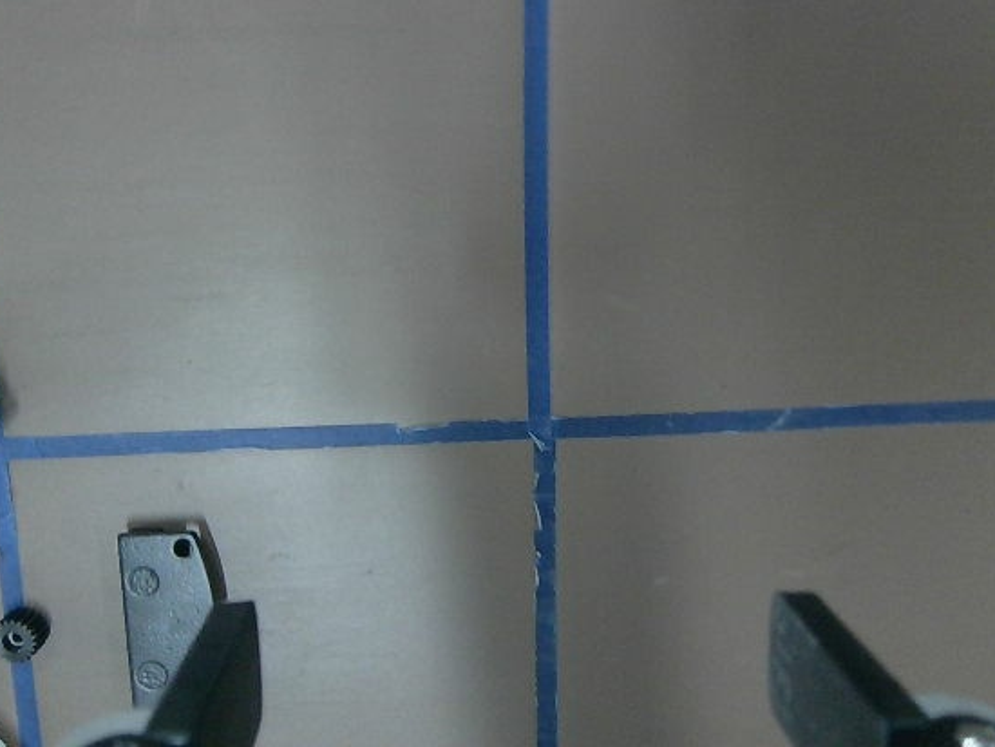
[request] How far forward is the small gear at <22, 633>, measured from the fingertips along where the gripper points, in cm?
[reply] 19.9 cm
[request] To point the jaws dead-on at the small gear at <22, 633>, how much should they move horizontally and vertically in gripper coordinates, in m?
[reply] 0.200 m to the left and 0.107 m down
